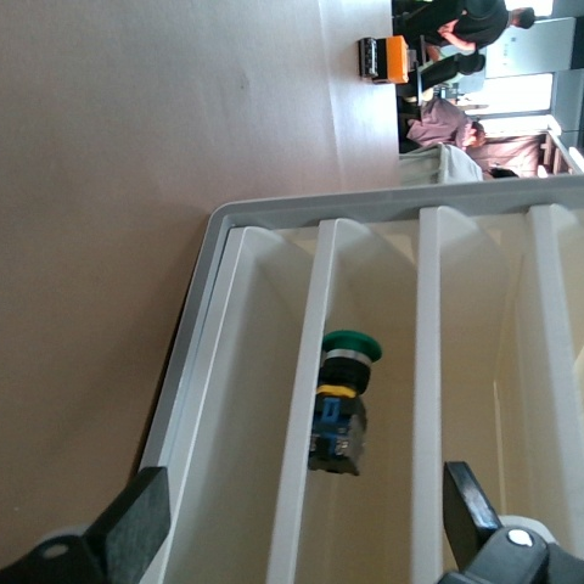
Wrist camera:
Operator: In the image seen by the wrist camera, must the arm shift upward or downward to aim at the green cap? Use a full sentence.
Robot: To point straight at the green cap, the robot's hand shifts in its camera picture up.
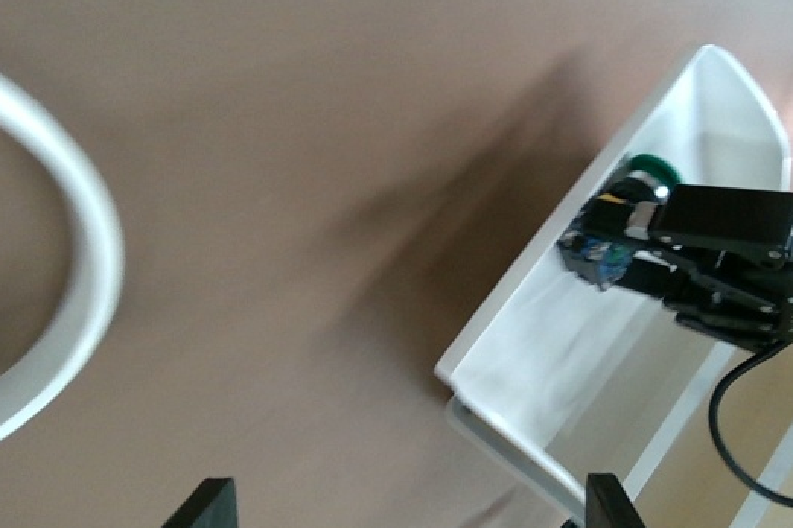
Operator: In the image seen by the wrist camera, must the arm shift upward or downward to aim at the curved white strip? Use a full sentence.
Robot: To point straight at the curved white strip, the robot's hand shifts in its camera picture up.
